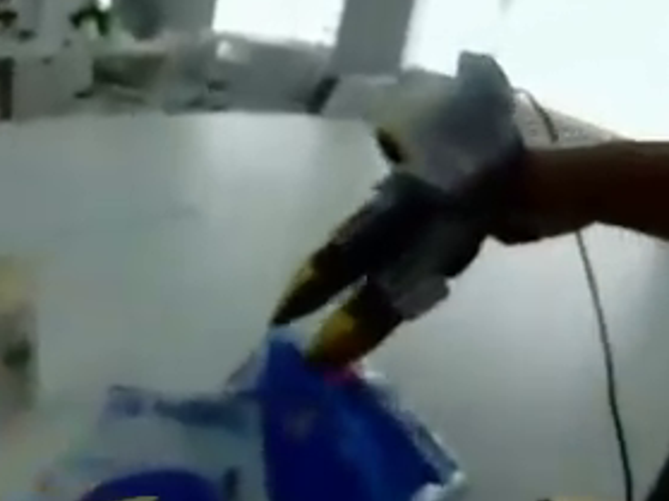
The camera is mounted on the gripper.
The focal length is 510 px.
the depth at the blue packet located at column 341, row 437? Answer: 0.24m.
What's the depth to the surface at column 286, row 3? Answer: 3.66m.
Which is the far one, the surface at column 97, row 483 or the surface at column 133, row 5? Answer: The surface at column 133, row 5.
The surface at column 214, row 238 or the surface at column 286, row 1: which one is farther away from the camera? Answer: The surface at column 286, row 1.
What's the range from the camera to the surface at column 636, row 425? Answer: 0.37m.
